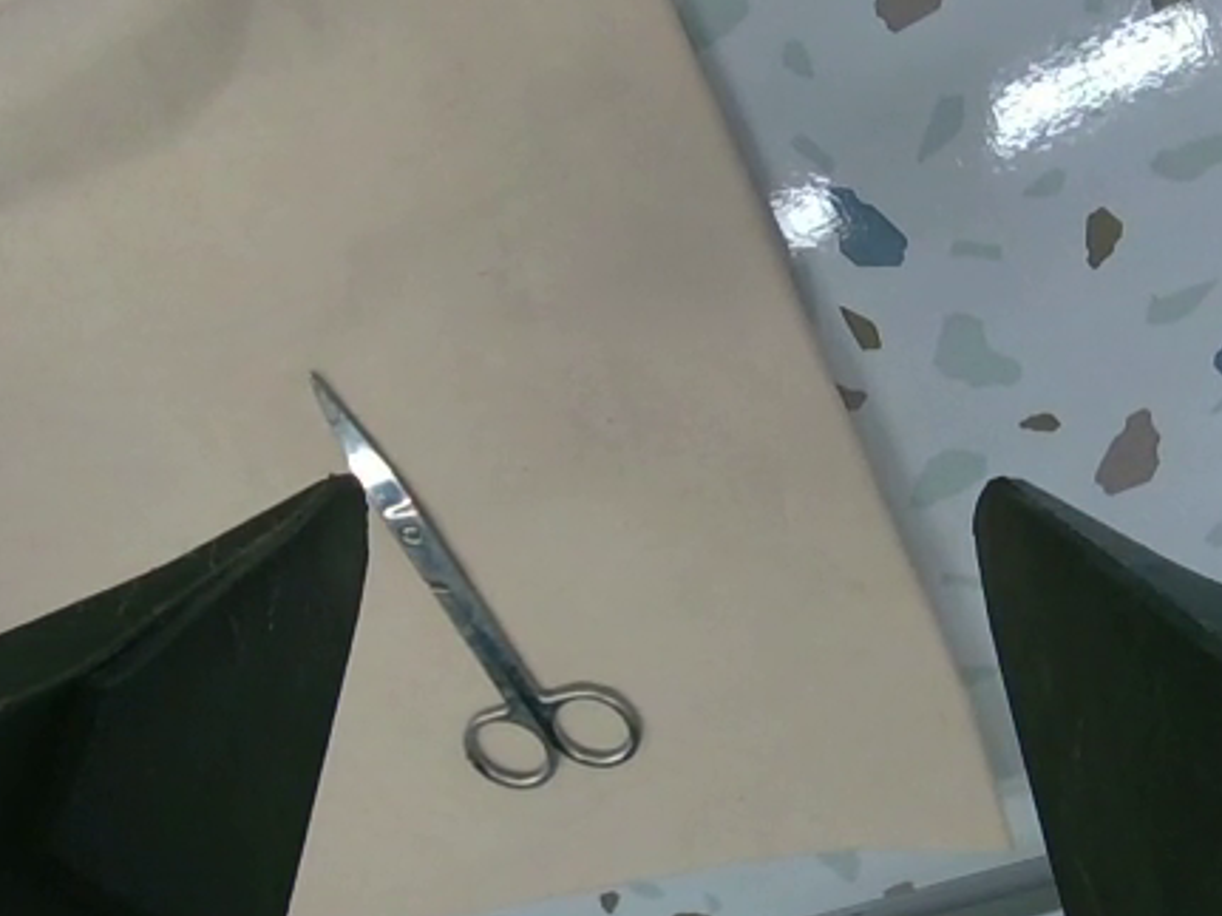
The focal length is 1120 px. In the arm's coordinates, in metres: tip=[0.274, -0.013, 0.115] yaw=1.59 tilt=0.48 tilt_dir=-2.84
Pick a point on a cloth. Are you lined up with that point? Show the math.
Cloth: pixel (219, 46)
Spot straight below the gripper: (743, 258)
Offset right in the picture ≈ -0.112 m
Offset up in the picture ≈ 0.044 m
Picture right, in the arm's axes = (cos(yaw), sin(yaw)) = (cos(1.59), sin(1.59)) = (-0.019, 1.000)
Picture up, in the arm's axes = (-sin(yaw), cos(yaw)) = (-1.000, -0.019)
Move = offset right × picture right + offset up × picture up = -0.112 × (-0.019, 1.000) + 0.044 × (-1.000, -0.019) = (-0.042, -0.113) m
Goal = tip + move = (0.274, -0.013) + (-0.042, -0.113) = (0.232, -0.126) m
Distance to move = √((-0.042)² + (-0.113)²) = 0.121 m
Lined up (within 0.02 m)? 0.121 ≥ 0.02, so no
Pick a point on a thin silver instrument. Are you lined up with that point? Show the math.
Thin silver instrument: pixel (534, 707)
Spot straight below the gripper: (743, 258)
Offset right in the picture ≈ -0.055 m
Offset up in the picture ≈ -0.134 m
Picture right, in the arm's axes = (cos(yaw), sin(yaw)) = (cos(1.59), sin(1.59)) = (-0.019, 1.000)
Picture up, in the arm's axes = (-sin(yaw), cos(yaw)) = (-1.000, -0.019)
Move = offset right × picture right + offset up × picture up = -0.055 × (-0.019, 1.000) + (-0.134) × (-1.000, -0.019) = (0.135, -0.052) m
Goal = tip + move = (0.274, -0.013) + (0.135, -0.052) = (0.409, -0.065) m
Distance to move = √(0.135² + (-0.052)²) = 0.145 m
Lined up (within 0.02 m)? 0.145 ≥ 0.02, so no
